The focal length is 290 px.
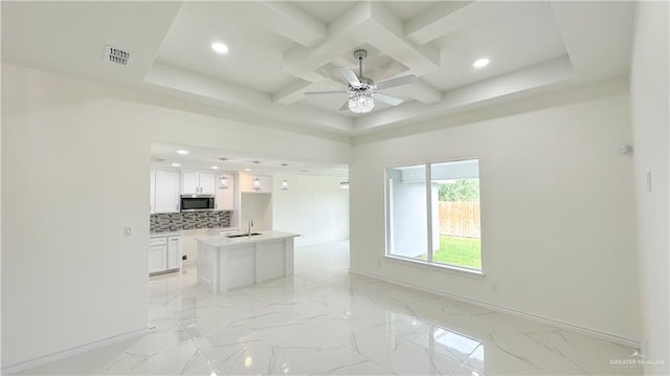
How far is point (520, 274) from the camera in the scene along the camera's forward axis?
3826 millimetres

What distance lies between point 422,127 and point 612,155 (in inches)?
97.6

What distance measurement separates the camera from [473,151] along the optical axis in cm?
433

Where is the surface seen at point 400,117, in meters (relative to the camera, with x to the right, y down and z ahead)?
(1.12, -1.20, 4.89)

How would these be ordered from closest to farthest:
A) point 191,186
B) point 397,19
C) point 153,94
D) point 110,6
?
point 110,6
point 397,19
point 153,94
point 191,186

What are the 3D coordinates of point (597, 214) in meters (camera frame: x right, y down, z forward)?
(3.02, 0.30, 3.28)

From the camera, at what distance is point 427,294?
15.5 ft

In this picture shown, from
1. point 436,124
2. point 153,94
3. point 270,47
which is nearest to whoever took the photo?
point 270,47

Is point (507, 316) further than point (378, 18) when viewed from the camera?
Yes

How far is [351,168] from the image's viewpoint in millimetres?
6203

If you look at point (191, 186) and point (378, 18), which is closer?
point (378, 18)

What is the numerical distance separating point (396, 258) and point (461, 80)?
3183 mm

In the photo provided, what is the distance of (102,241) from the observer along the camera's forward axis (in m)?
3.13

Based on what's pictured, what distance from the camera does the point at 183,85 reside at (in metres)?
3.52

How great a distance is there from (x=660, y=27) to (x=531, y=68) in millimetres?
2521

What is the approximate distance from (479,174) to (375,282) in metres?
2.72

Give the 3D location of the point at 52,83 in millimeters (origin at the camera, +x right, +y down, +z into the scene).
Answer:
(-2882, -1069, 2914)

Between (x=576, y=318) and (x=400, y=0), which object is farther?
(x=576, y=318)

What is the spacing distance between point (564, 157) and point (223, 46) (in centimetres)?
417

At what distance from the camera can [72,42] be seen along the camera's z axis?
2393 mm

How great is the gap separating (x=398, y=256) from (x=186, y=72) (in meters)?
4.48

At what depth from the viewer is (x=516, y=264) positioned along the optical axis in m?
3.87

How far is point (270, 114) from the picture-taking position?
4484 millimetres
